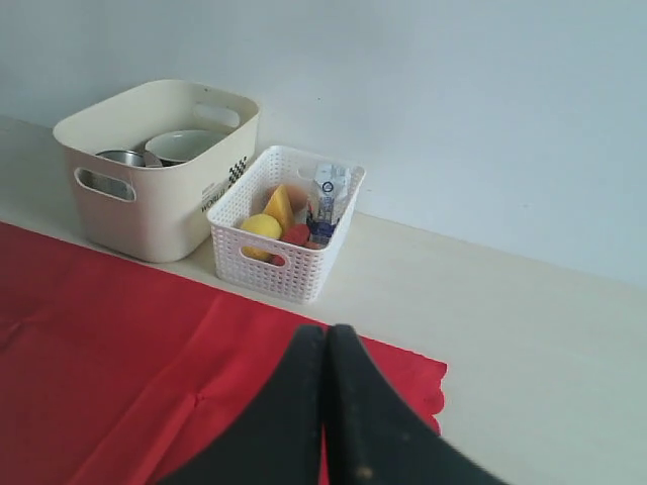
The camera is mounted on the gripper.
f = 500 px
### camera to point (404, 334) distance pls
~55.9 centimetres.

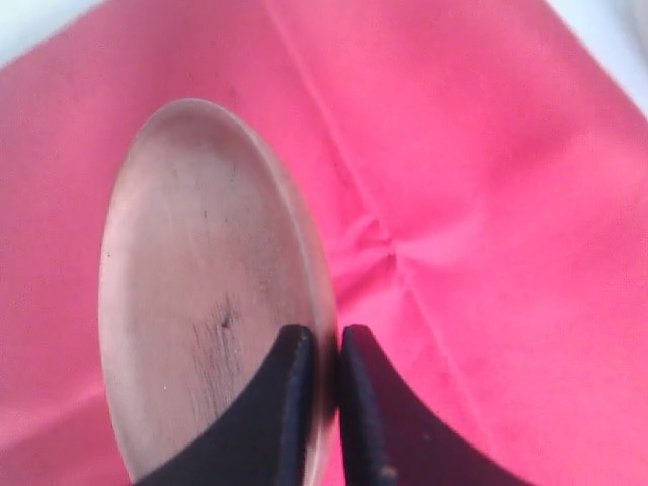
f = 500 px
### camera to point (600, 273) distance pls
~20.8 centimetres.

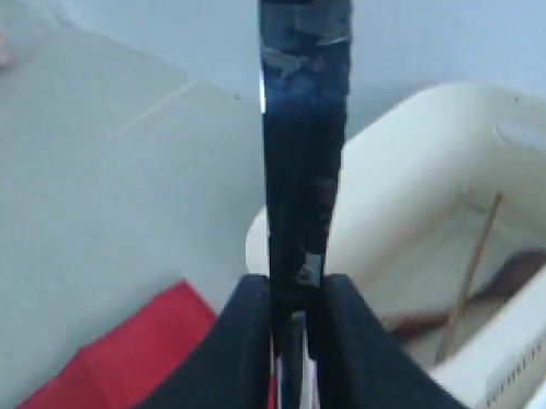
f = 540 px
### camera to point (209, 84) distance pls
~89.2 centimetres.

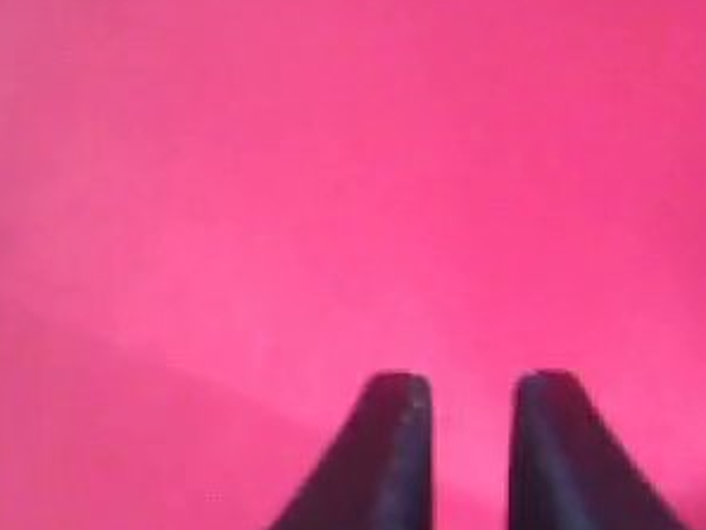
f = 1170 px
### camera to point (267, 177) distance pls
~23.5 centimetres.

